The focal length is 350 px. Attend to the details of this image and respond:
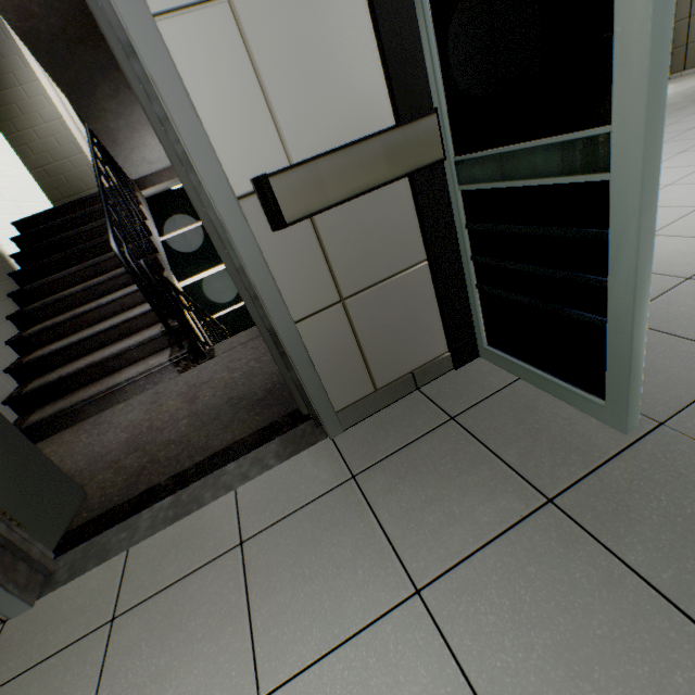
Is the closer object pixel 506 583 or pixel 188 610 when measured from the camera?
pixel 506 583

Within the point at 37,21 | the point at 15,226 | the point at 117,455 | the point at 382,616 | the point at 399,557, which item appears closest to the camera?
the point at 382,616

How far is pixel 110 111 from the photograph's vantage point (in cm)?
356

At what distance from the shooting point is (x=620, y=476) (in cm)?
109

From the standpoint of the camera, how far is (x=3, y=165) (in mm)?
4836

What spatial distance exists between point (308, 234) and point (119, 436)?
82.6 inches

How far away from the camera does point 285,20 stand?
1.08 metres

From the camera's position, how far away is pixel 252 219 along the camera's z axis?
1.24 meters

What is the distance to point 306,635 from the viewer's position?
1.01m

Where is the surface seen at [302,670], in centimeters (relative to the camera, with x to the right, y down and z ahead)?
(-12, 88, 94)

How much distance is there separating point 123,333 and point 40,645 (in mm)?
2561

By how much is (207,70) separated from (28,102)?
22.0ft

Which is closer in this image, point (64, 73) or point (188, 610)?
point (188, 610)

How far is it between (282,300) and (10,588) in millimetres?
1572

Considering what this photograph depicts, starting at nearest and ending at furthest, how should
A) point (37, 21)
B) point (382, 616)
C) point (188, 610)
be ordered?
1. point (382, 616)
2. point (188, 610)
3. point (37, 21)

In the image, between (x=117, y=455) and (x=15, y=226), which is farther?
(x=15, y=226)

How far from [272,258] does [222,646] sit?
1.28 metres

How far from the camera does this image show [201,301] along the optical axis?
7281 millimetres

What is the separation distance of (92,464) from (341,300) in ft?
6.61

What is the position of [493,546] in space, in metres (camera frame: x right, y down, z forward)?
(0.44, 0.60, 1.04)

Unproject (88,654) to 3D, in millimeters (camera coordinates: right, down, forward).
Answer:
(-881, 1044, 1183)

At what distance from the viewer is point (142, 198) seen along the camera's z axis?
473 centimetres

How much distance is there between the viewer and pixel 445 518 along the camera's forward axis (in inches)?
45.9
